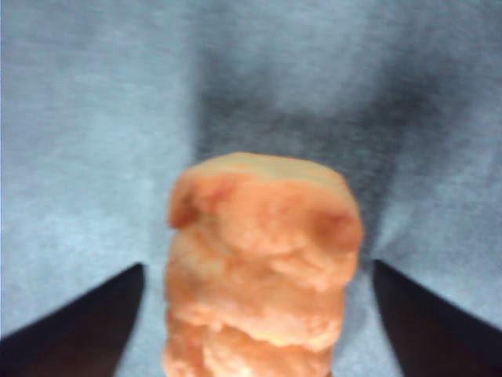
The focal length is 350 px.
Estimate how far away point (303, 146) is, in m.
0.121
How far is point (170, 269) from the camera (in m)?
0.100
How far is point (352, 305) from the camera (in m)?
0.138
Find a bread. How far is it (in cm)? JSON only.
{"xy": [267, 239], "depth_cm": 8.8}
